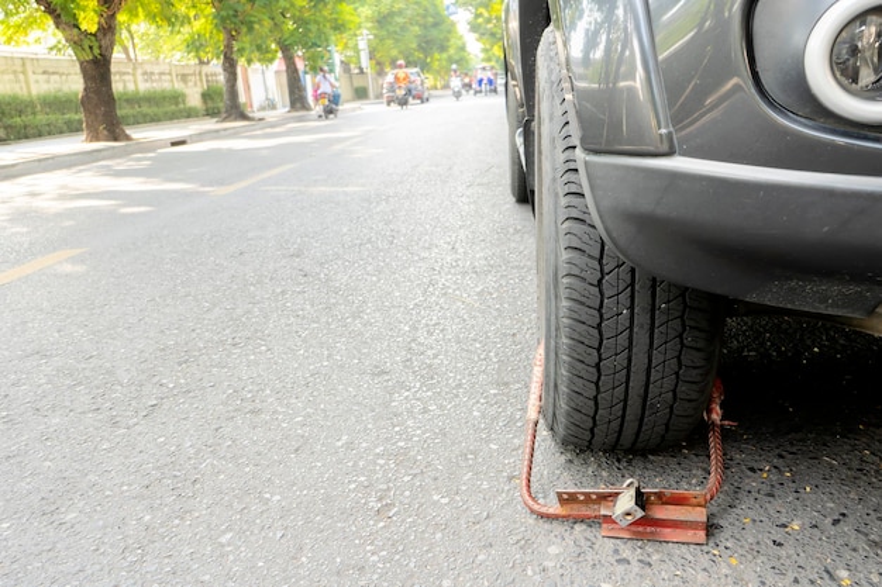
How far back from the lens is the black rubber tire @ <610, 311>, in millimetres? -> It's 1905 mm away.
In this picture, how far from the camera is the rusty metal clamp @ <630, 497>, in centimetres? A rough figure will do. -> Its depth is about 189 cm.
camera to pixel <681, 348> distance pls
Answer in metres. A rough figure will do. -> It's roughly 1.92 m from the lens.
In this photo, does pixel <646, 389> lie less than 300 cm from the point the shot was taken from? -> Yes
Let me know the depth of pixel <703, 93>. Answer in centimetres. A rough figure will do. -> Somewhere near 174 cm.
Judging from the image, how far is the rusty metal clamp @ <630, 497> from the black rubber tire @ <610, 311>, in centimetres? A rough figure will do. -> Approximately 31 cm.
